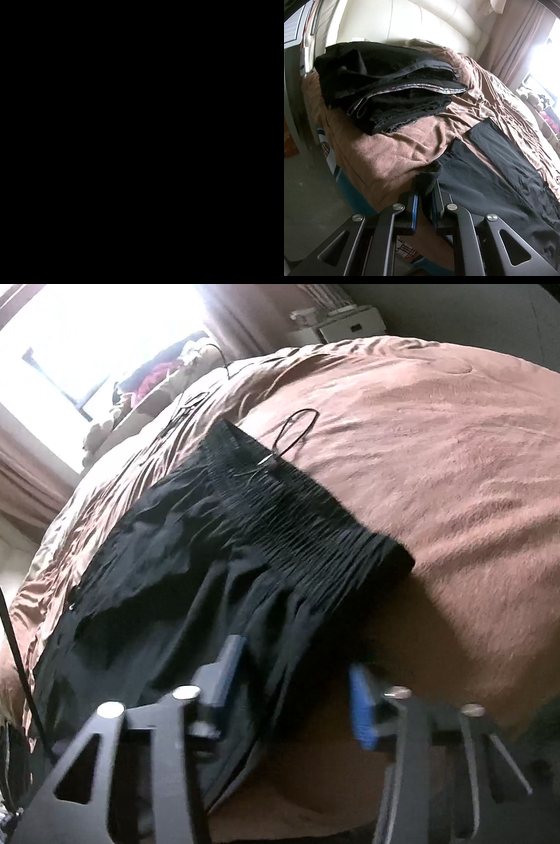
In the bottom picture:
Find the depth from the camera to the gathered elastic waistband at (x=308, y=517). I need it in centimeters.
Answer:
15.4cm
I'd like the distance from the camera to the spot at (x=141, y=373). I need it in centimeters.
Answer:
127.0cm
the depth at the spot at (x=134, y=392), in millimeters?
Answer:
1351mm
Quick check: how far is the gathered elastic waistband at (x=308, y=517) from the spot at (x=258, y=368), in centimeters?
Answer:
41.5cm
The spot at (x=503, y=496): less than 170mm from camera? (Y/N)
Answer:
Y
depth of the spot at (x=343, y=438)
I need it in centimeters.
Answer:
19.9cm
